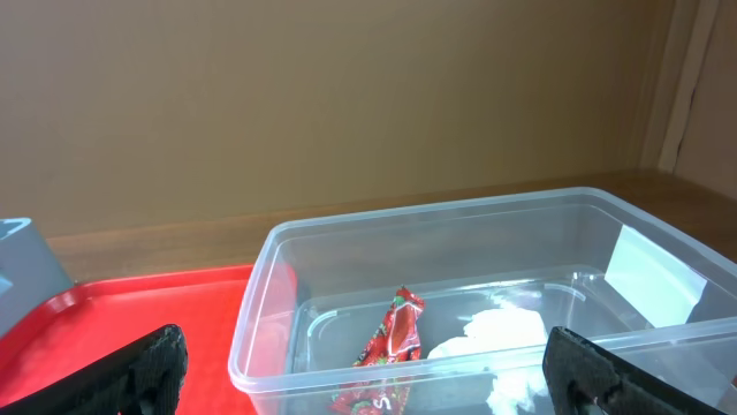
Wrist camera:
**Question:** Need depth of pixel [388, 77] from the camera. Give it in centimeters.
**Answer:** 55.0 centimeters.

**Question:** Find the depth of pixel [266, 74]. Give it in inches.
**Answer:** 21.2 inches.

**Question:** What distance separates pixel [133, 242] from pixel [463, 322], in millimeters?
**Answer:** 506 millimeters.

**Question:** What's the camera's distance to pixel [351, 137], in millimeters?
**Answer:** 586 millimeters.

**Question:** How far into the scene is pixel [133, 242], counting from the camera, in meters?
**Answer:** 0.571 meters.

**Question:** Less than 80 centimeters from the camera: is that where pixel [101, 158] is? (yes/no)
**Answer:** Yes.

